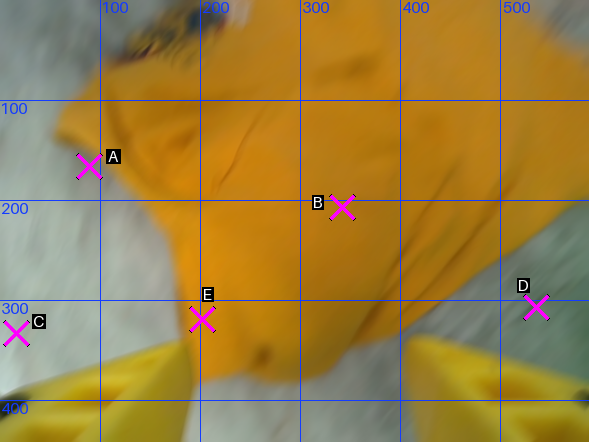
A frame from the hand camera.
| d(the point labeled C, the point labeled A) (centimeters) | 12.6 |
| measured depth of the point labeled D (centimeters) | 29.8 |
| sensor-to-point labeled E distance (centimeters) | 20.1 |
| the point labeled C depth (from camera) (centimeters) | 22.7 |
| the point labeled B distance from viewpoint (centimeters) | 24.0 |
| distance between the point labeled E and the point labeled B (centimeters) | 11.2 |
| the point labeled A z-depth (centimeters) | 27.9 |
